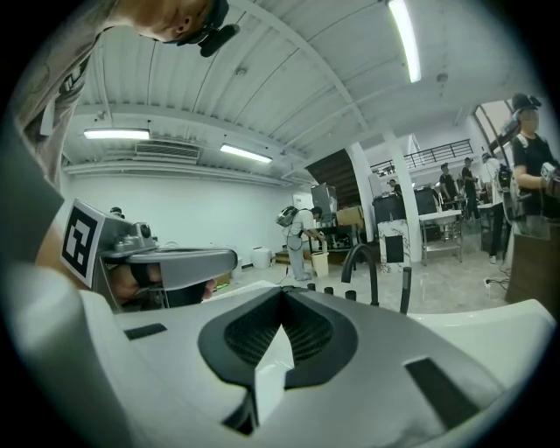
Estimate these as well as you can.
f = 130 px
Compute the depth of the curved spout @ (374, 276) in camera coordinates. Measure in meters.
Answer:
0.39 m
Compare the depth of point (213, 166) and point (282, 200); which is closer to the camera?
Answer:
point (213, 166)
how far apart point (174, 144) and the curved spout @ (374, 276)
Measure in meters.
Answer:
3.25 m
Point (277, 144) and point (266, 221): which one is nearer to the camera?
Answer:
point (277, 144)
the camera and point (207, 218) more than 5 m apart? Answer yes or no.
Answer:
no
does point (282, 153) sit further than 1 m away from the lens
Answer yes or no.
Answer:
yes
Point (174, 144) — depth, in meters?
Answer:
1.89 m
